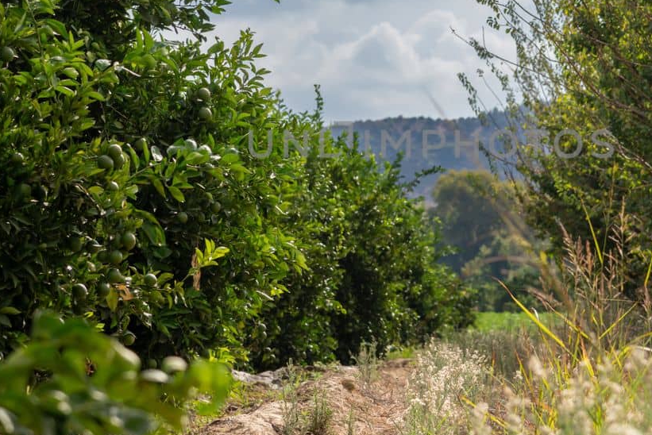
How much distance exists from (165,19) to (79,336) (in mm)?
3439

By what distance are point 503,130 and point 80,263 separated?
22.2 feet

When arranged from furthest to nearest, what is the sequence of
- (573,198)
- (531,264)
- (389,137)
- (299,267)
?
(389,137) → (573,198) → (299,267) → (531,264)

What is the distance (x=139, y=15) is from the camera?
4.56 metres

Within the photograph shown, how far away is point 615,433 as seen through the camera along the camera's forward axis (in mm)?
2269

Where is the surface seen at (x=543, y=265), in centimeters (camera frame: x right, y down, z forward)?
(87, 19, 341)

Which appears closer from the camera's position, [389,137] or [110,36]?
[110,36]

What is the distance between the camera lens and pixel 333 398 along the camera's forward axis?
5752 mm

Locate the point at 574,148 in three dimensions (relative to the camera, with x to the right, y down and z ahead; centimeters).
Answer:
(294, -81, 998)

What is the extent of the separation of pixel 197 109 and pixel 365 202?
22.2 feet

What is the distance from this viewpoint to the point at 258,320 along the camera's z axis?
738cm

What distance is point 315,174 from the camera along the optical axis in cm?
921

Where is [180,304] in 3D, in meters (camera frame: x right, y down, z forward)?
(-0.73, 0.43, 4.60)

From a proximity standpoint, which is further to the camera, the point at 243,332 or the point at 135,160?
the point at 243,332

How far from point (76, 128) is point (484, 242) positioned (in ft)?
172

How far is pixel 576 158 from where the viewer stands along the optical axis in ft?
31.6

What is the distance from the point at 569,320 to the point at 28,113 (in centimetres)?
240

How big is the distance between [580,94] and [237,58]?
17.3ft

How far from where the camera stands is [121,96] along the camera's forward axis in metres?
4.28

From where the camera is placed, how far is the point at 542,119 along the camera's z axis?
10.1 m

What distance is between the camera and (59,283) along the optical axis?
3610 mm

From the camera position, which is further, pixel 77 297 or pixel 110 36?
pixel 110 36

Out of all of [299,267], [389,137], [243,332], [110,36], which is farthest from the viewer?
[389,137]
